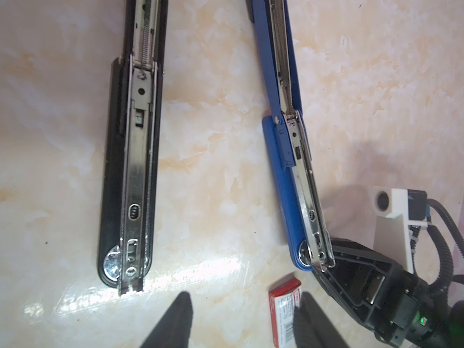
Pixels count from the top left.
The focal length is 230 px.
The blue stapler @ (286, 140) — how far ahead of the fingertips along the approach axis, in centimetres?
13.4

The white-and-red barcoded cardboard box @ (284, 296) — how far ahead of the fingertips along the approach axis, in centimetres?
10.6

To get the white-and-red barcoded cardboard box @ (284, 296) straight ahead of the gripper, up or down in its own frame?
down

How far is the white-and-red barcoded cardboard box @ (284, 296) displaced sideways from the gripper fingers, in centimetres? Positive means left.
-4.7

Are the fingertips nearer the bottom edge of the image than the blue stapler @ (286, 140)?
yes

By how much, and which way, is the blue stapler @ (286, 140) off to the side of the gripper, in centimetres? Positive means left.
-4.1

